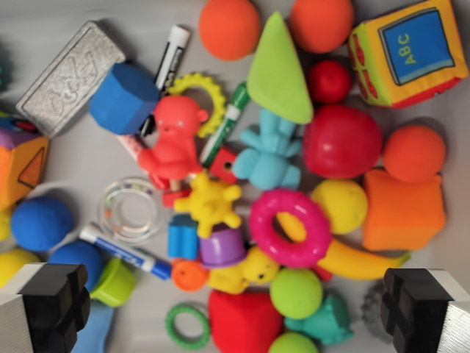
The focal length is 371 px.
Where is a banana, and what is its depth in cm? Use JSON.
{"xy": [352, 261], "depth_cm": 43.8}
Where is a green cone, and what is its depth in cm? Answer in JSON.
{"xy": [277, 70], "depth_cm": 32.7}
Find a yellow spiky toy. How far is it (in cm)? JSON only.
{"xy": [211, 202], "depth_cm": 39.8}
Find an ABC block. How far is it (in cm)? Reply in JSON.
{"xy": [407, 51], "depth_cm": 32.9}
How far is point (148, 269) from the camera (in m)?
0.465
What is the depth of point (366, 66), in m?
0.346
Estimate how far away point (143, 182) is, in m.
0.443
